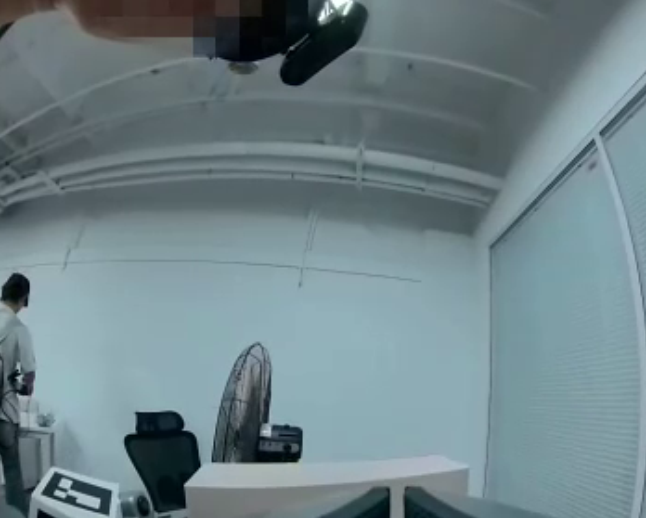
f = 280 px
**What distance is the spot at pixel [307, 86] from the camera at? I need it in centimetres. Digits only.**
256

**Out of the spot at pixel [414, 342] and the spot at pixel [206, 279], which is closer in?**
spot at pixel [414, 342]

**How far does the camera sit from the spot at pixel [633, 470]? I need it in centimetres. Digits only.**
36

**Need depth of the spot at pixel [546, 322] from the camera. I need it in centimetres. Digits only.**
111

